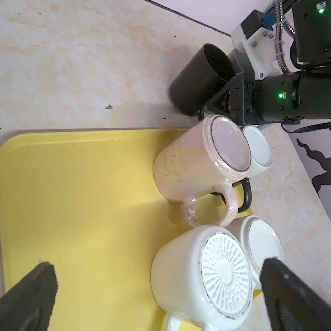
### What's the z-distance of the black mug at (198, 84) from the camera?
Roughly 0.383 m

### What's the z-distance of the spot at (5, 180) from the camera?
Roughly 0.234 m

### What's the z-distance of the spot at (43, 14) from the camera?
Roughly 0.335 m

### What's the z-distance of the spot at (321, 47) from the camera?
Roughly 0.231 m

